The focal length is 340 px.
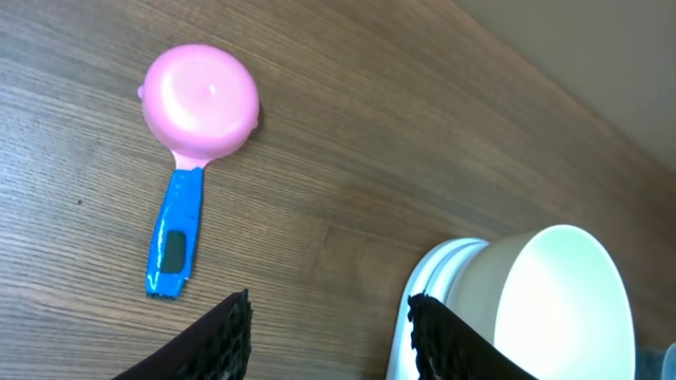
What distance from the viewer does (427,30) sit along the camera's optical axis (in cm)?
35.3

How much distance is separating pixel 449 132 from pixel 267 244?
0.710 feet

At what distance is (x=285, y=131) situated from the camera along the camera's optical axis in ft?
0.872

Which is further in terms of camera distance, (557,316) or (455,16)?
(455,16)

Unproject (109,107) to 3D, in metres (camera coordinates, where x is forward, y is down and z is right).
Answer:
(0.213, -0.053, -0.144)

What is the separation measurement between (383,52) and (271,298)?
0.239 m

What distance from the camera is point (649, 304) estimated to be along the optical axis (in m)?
0.498

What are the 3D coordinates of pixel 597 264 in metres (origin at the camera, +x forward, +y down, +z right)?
(0.268, 0.058, 0.204)

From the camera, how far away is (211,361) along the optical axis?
7.0cm

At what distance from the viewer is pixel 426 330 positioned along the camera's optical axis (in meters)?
0.089

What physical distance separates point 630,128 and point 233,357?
0.647 m

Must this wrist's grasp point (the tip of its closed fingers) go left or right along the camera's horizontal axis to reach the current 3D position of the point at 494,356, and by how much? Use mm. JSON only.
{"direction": "right", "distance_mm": 29}

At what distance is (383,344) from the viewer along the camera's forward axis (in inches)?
11.13

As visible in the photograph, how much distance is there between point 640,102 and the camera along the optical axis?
1.503ft

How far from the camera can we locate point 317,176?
274 mm

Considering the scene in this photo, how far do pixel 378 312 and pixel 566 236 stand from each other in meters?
0.153

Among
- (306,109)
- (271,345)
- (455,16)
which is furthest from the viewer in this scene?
(455,16)

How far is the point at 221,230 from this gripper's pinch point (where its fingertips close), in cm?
16.0

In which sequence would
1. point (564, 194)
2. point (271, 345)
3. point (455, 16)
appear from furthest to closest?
point (564, 194) → point (455, 16) → point (271, 345)

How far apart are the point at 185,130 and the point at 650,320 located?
65.4cm

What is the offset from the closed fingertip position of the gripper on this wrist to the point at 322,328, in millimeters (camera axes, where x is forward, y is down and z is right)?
(164, 70, -11)

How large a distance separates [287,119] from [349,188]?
7.4 centimetres

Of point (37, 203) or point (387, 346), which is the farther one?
point (387, 346)

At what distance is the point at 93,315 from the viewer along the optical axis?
19.6cm

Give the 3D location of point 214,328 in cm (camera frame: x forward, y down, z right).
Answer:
(7.1, 2.9, -2.6)

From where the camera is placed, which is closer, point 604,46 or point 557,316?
point 557,316

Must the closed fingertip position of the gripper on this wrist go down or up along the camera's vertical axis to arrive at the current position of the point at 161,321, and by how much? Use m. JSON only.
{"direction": "down", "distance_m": 0.047}
